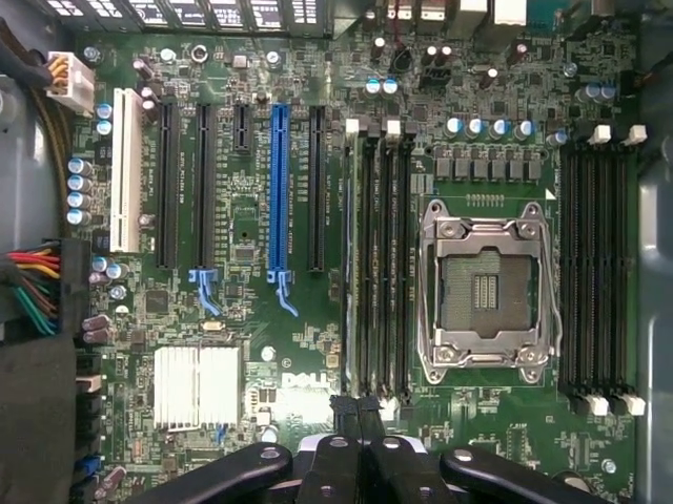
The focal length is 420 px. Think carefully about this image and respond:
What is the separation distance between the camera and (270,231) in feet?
0.743

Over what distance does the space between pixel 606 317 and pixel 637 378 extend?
0.133ft

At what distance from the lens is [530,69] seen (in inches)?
9.41

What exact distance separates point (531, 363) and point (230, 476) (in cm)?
19.9

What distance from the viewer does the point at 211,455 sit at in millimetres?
229

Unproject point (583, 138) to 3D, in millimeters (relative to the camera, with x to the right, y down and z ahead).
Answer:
(135, -65, 223)

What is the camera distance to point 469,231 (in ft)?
0.759

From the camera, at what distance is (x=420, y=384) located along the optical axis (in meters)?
0.234

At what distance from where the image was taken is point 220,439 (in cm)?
22.9

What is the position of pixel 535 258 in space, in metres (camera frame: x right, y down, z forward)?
(0.113, 0.001, 0.233)

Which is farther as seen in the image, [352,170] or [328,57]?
[328,57]

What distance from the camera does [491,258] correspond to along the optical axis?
0.233 metres

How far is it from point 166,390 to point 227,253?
0.080 meters

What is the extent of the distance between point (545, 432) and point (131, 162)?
0.275 meters

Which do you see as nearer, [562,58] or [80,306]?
[80,306]

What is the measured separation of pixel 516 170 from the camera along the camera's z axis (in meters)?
0.231

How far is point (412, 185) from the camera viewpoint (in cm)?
23.5

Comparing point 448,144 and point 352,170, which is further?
point 448,144

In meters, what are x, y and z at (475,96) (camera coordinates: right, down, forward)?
(0.081, -0.093, 0.238)

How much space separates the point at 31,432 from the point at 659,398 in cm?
31.2

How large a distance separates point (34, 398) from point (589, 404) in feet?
0.884
